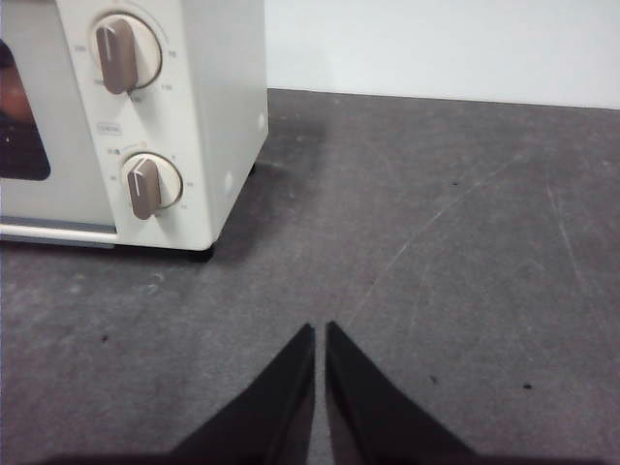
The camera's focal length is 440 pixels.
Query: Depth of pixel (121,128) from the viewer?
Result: About 24.6 cm.
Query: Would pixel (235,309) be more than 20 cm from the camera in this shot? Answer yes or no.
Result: Yes.
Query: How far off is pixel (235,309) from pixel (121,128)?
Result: About 12.9 cm.
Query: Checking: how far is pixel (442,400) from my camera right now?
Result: About 23.7 cm.
